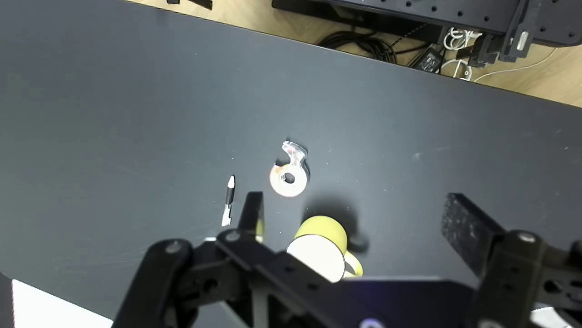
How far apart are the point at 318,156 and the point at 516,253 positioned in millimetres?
452

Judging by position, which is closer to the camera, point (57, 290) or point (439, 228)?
point (439, 228)

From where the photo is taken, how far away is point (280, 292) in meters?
0.085

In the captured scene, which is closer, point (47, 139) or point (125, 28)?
point (125, 28)

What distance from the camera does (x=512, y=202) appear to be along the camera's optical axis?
0.496m

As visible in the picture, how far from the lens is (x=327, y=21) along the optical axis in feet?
3.742

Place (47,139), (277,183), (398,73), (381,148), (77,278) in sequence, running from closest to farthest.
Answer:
1. (398,73)
2. (381,148)
3. (277,183)
4. (47,139)
5. (77,278)

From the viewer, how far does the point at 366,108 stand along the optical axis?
50.9cm

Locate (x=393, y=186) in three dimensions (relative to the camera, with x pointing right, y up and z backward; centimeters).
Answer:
(16.1, -3.3, -53.3)

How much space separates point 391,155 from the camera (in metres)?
0.520

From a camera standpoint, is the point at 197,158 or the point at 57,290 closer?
the point at 197,158

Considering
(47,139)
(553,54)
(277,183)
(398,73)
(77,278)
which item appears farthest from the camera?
(553,54)

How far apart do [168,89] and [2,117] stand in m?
0.399

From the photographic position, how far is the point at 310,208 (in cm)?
57.9

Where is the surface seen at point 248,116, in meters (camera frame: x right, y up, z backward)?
(-0.075, 0.083, -0.559)

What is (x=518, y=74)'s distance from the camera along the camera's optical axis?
1.086m

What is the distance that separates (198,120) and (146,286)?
0.521 metres

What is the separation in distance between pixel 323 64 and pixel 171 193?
0.374 metres

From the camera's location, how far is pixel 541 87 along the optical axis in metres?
1.085

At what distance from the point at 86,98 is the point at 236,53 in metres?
0.316

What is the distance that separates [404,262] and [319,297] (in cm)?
53.5

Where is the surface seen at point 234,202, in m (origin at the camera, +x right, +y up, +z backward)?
(-0.106, -0.066, -0.612)

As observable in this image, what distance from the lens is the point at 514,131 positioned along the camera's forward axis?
47.0 cm
